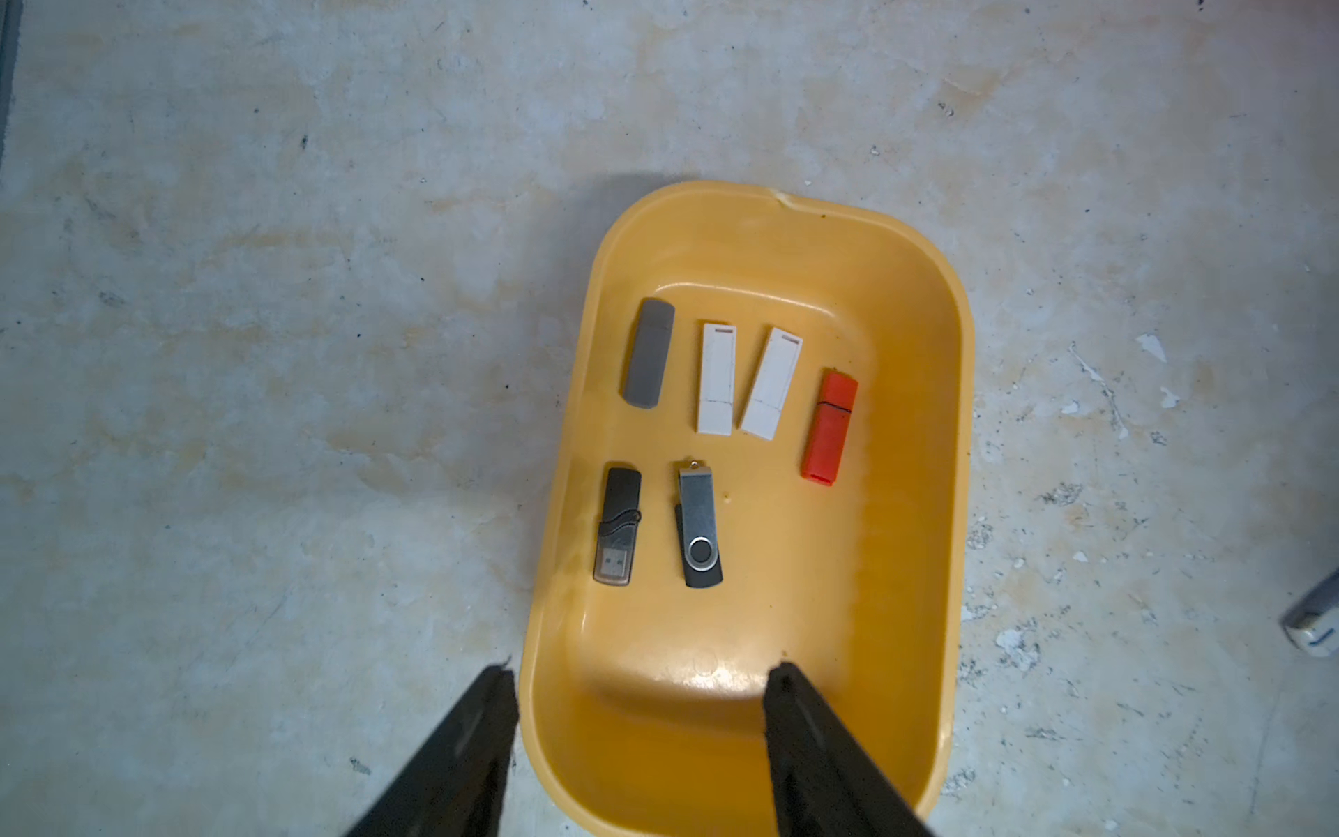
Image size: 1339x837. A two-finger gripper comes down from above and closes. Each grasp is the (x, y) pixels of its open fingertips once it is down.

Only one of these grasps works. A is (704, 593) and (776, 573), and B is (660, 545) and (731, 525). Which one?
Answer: B

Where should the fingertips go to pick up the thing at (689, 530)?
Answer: [[655, 529], [734, 520]]

